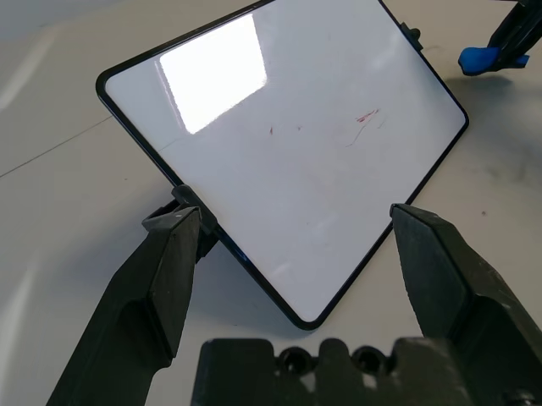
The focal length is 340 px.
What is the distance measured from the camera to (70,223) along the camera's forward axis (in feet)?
0.89

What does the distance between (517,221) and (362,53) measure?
0.635 ft

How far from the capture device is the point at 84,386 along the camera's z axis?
6.2 centimetres

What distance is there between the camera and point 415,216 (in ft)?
0.34

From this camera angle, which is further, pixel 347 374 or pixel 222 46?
pixel 222 46

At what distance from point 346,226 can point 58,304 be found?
208 millimetres

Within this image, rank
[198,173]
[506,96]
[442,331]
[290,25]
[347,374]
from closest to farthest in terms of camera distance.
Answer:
1. [347,374]
2. [442,331]
3. [198,173]
4. [290,25]
5. [506,96]

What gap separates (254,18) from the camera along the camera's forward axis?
26.4 cm

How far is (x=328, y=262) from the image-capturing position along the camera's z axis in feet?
0.75

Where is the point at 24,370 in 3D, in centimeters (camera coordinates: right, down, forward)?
(-14.8, 9.9, 19.8)

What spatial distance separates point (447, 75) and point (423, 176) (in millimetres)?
212

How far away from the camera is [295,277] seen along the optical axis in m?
0.22

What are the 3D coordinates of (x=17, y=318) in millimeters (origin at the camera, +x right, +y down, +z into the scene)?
(-169, 75, 220)

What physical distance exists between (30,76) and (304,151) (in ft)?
1.46

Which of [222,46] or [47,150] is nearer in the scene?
[222,46]

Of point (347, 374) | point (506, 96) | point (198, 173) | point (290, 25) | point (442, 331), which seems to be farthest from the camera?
point (506, 96)

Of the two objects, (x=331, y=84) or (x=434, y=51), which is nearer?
(x=331, y=84)

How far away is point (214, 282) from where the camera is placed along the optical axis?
23.7 cm

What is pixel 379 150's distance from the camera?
28.2 centimetres

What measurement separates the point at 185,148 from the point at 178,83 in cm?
4.7

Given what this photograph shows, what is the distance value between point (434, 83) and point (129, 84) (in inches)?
11.58

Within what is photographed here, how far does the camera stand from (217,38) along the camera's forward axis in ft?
0.80

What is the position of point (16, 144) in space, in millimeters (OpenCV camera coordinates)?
(-275, -66, 357)
